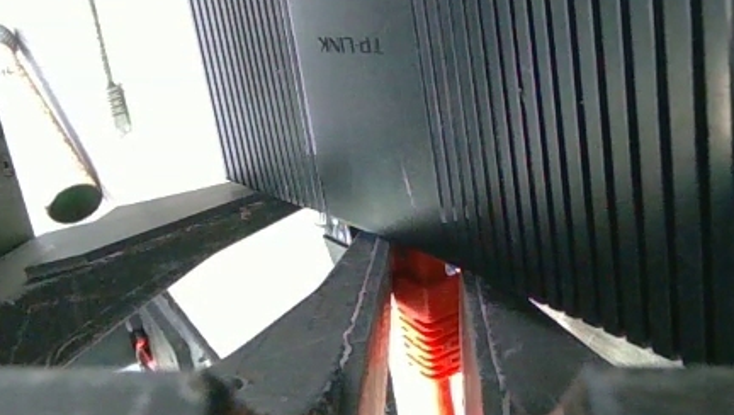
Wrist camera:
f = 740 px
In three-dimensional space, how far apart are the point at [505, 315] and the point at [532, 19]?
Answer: The distance is about 4.0 centimetres.
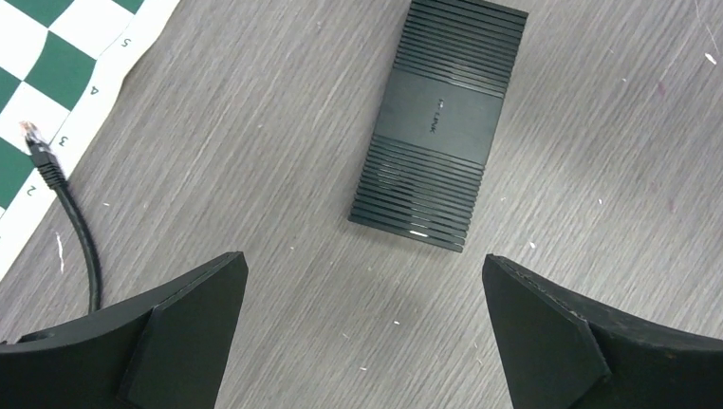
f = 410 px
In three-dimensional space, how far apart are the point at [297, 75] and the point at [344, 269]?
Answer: The distance is about 12.3 centimetres.
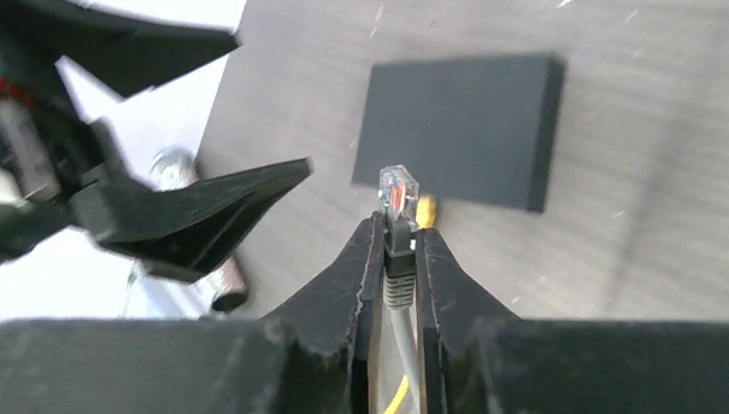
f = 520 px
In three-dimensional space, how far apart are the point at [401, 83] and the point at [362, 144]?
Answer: The distance is about 5.8 centimetres.
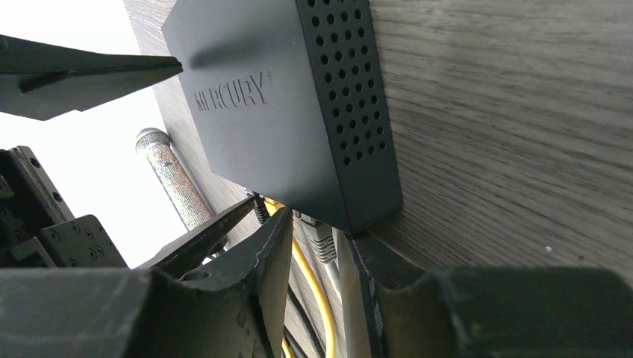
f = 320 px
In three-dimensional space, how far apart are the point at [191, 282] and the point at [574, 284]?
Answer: The distance is about 6.7 centimetres.
